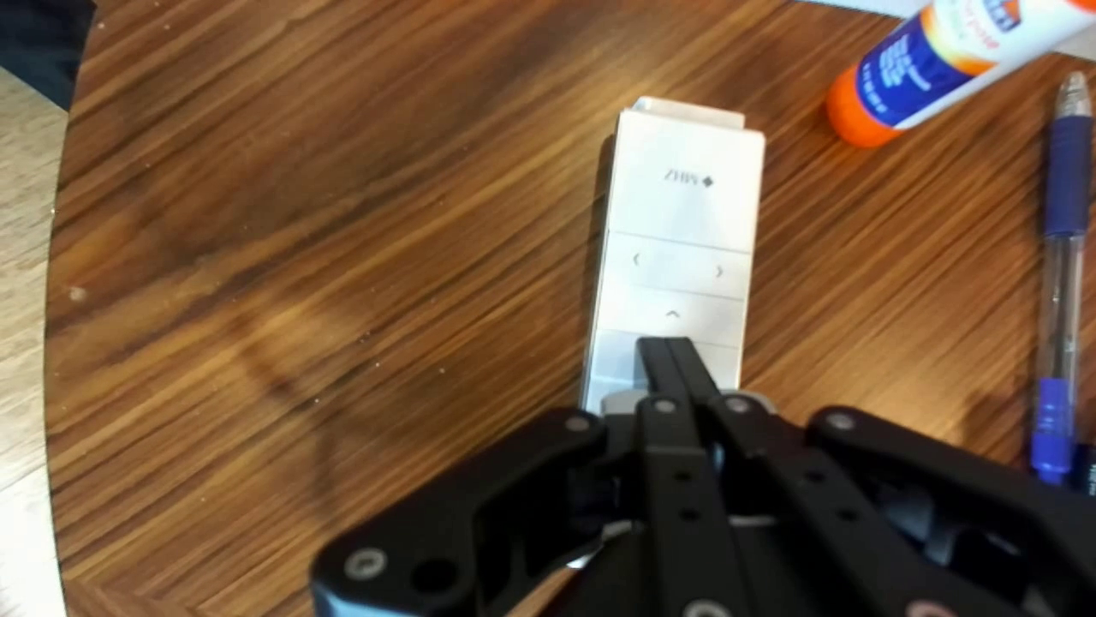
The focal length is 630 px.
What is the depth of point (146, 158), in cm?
17.8
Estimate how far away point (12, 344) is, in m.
1.042
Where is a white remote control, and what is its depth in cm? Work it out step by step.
Pixel: (685, 206)
Endpoints: (594, 252), (751, 268)
Size in pixels = sqrt((751 - 594)^2 + (268 - 252)^2) = 158 px
Real size: about 4.6 cm
Distance = focal length * real size / size in pixels = 630 * 4.6 / 158 = 18.3 cm
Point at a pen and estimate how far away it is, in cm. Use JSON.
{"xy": [1062, 282], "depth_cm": 20.5}
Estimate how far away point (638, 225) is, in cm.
18.0
